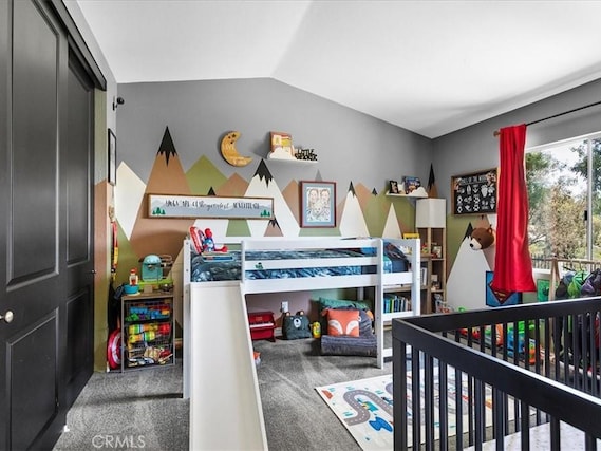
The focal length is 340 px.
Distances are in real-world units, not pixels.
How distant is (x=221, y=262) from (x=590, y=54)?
302 centimetres

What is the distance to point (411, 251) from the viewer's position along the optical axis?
10.1 ft

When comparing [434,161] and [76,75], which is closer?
[76,75]

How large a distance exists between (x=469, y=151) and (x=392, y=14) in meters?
2.00

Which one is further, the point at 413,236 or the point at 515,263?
the point at 413,236

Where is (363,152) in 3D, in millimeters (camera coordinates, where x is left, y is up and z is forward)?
(-753, 862, 4035)

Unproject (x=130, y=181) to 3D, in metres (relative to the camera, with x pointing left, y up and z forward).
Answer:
(1.61, 0.42, 3.26)

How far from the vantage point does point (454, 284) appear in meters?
3.93

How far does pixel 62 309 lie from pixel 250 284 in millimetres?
1156

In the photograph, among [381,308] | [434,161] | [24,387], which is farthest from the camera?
[434,161]

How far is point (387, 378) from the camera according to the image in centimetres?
258

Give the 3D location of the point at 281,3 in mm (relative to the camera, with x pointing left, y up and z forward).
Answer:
(128, 1513, 2332)

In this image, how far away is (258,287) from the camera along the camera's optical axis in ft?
8.50

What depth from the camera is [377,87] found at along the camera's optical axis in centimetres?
334

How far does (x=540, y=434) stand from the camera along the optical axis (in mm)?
1298

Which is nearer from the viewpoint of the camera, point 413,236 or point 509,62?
point 509,62

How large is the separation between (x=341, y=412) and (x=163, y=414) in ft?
3.59

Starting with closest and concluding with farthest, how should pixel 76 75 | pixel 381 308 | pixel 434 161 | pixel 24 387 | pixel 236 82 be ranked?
pixel 24 387, pixel 76 75, pixel 381 308, pixel 236 82, pixel 434 161

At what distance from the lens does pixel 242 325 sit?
7.51 ft

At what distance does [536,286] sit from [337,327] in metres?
1.81

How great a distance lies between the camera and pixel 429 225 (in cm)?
397

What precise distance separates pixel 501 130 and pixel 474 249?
1213 mm

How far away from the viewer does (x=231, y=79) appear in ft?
11.7
